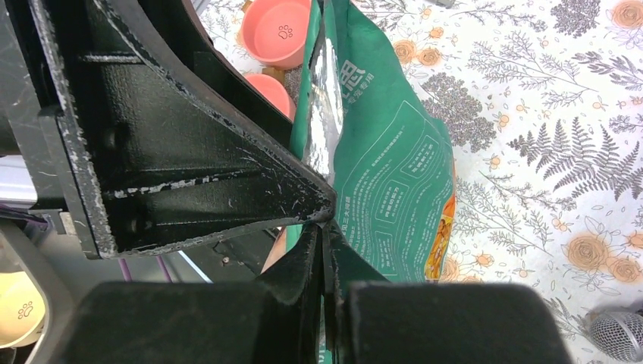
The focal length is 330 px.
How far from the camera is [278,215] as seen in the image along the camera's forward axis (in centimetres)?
12.5

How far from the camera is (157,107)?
0.329ft

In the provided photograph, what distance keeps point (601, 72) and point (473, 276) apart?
314 mm

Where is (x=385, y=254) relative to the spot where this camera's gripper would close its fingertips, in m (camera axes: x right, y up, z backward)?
(0.038, -0.024, -0.052)

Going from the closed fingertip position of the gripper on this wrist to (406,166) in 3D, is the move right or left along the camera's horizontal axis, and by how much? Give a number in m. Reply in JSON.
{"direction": "right", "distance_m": 0.049}

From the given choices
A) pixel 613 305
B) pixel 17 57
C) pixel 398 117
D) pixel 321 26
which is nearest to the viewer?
pixel 17 57

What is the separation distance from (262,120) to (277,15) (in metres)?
0.456

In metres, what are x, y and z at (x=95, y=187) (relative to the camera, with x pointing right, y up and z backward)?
(-0.067, -0.001, -0.095)

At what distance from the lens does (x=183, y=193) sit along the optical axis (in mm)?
114

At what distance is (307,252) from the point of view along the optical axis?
0.101 metres

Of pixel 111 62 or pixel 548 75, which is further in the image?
pixel 548 75

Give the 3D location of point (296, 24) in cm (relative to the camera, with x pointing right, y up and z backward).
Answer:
(-4.5, 26.2, -53.1)

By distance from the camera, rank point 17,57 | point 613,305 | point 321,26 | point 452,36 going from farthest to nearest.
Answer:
point 452,36, point 613,305, point 321,26, point 17,57

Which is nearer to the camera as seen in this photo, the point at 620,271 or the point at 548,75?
the point at 620,271

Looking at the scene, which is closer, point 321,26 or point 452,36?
point 321,26

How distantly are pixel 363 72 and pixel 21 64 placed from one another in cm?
12.3

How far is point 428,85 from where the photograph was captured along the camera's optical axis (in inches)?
19.04

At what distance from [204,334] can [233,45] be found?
642mm

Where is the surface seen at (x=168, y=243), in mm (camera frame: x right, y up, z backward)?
(-53, -20, -112)

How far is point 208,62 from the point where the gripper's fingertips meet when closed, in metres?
0.091

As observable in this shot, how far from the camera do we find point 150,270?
0.576 m

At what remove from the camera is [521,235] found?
424 millimetres

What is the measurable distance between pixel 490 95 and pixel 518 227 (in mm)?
185

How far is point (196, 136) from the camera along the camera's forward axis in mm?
106

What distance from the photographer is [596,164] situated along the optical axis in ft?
1.347

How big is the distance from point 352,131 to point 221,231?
8.3cm

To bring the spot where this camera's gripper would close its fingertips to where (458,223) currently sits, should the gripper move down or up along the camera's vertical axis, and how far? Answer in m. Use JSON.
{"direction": "down", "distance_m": 0.033}
